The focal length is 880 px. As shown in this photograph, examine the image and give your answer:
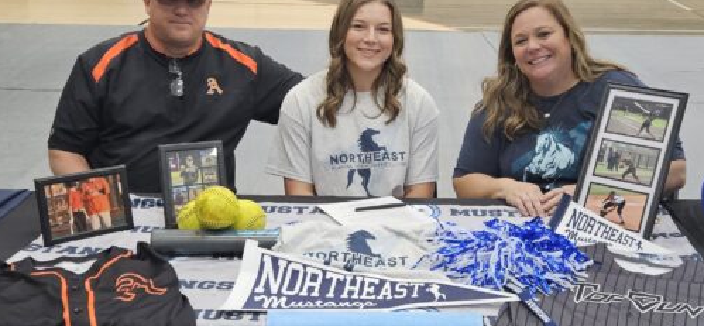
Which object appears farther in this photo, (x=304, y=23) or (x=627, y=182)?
(x=304, y=23)

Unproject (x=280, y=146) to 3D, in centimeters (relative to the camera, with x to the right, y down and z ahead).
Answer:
(-22, -5, 275)

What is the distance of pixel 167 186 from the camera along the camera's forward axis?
2084 millimetres

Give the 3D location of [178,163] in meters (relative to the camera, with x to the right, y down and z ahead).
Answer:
(-0.41, 0.00, 2.11)

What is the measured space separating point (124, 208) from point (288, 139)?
2.35 ft

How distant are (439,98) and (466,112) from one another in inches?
15.6

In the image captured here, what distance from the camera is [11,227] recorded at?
2188mm

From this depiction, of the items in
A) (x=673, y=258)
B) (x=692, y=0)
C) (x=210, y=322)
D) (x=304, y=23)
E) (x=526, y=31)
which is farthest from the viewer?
(x=692, y=0)

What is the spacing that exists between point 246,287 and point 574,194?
86 centimetres

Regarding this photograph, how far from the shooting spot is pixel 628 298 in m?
1.73

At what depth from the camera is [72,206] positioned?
2.06 meters

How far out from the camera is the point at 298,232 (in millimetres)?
2058

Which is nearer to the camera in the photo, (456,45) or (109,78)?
(109,78)

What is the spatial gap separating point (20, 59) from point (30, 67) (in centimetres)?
30

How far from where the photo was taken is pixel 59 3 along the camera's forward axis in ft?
33.0

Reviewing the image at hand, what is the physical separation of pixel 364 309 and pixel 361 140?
1067 mm

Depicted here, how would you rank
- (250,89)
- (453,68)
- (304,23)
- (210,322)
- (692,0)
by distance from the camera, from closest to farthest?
(210,322) → (250,89) → (453,68) → (304,23) → (692,0)

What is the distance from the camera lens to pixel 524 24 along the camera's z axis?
2480mm

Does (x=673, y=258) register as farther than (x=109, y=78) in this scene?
No

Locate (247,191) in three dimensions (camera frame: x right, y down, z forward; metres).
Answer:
(-0.51, 0.14, 4.41)

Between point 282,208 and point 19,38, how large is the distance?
6.36 m

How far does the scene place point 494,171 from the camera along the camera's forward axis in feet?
8.73

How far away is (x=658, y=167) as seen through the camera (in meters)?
2.07
